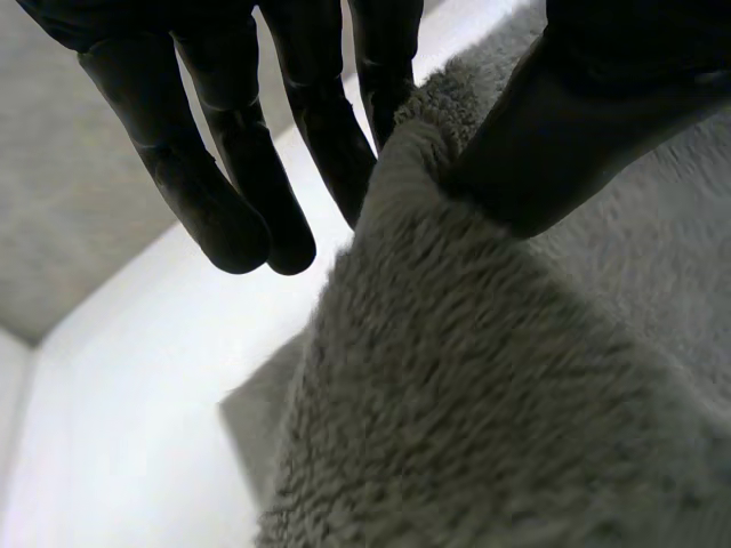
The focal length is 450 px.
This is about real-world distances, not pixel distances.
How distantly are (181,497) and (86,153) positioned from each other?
0.495 m

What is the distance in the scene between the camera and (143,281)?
0.554 m

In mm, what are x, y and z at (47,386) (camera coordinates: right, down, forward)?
(-352, 120, 490)

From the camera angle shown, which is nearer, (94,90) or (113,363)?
(113,363)

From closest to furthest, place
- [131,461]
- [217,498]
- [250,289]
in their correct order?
1. [217,498]
2. [131,461]
3. [250,289]

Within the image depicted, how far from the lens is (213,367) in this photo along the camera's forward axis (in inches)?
13.34

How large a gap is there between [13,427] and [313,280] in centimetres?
35.6

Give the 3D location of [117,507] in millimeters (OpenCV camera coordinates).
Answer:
(-162, 149, 288)

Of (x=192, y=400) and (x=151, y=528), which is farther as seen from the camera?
(x=192, y=400)

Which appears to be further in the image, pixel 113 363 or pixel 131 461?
pixel 113 363

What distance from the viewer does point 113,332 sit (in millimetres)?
489

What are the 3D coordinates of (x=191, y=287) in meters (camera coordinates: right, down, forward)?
(-0.181, 0.010, 0.461)

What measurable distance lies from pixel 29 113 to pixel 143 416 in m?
0.427

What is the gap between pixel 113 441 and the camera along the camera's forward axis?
343 mm

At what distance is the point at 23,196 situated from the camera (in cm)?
55.6

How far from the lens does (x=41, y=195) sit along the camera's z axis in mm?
565

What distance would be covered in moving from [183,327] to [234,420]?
0.158 meters

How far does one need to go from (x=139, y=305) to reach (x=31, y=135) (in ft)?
0.849

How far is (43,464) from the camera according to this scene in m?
0.378

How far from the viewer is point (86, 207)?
0.594m

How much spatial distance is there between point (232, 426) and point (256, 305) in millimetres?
114

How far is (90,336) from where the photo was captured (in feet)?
1.707

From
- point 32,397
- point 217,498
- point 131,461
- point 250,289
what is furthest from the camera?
point 32,397
